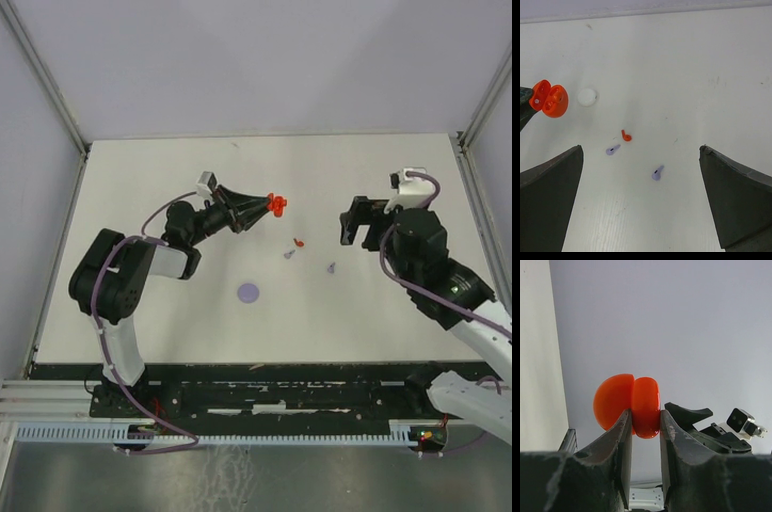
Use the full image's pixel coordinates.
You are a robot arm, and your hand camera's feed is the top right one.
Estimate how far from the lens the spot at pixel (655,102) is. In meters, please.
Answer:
0.483 meters
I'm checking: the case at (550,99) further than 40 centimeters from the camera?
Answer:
no
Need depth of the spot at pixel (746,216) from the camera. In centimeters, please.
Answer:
8.3 centimeters
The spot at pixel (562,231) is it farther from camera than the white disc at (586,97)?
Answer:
no
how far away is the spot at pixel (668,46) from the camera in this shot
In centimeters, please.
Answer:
54.4 centimeters
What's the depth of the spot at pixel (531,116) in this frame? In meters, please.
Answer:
0.302 meters
